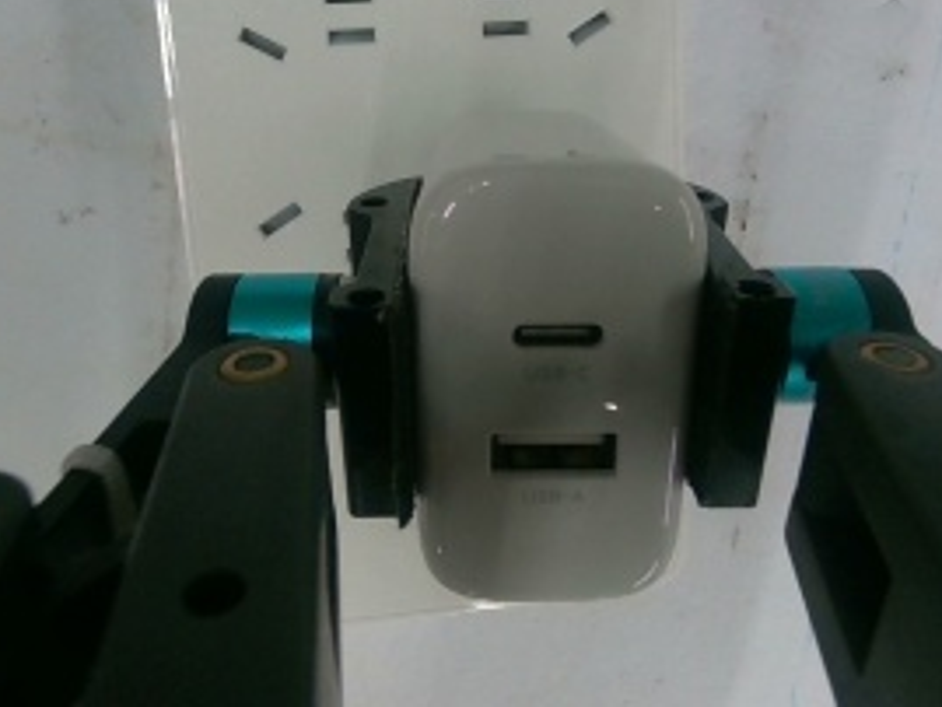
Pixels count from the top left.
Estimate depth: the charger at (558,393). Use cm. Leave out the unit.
8.9
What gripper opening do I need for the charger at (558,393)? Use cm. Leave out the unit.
3.1
